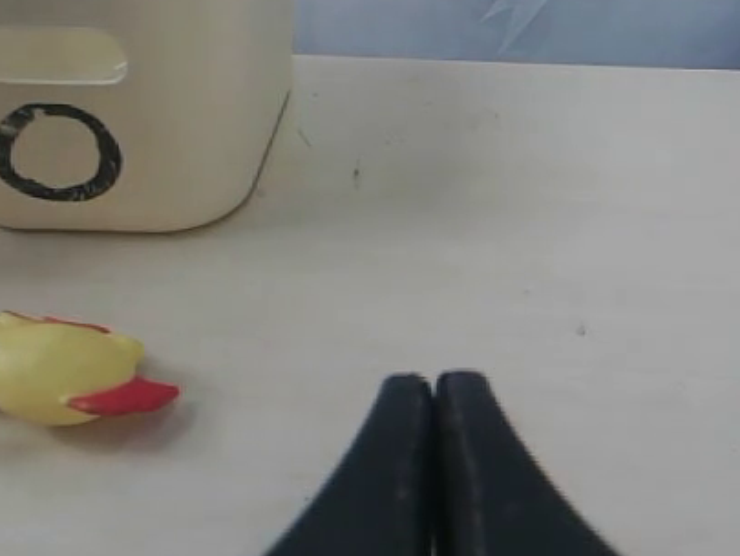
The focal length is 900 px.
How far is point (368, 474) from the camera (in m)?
0.089
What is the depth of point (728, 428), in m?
0.373
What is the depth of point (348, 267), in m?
0.464
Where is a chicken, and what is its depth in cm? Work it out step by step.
Position in the image: (48, 372)
Opposite edges: (4, 409), (19, 315)
Size in the image = √((19 - 4)² + (409 - 315)²) = 95 px
Physical size ≈ 3.8 cm
Depth = focal length · physical size / size in the image = 900 · 3.8 / 95 = 36.0 cm
